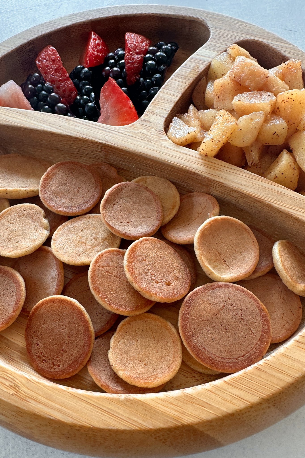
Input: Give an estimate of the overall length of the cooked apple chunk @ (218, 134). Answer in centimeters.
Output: 2.2cm
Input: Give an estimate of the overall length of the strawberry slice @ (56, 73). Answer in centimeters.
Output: 3.2cm
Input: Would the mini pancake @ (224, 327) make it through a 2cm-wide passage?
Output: No
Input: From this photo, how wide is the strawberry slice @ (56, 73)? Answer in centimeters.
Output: 1.2cm
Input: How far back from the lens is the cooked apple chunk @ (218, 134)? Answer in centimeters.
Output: 24.6cm
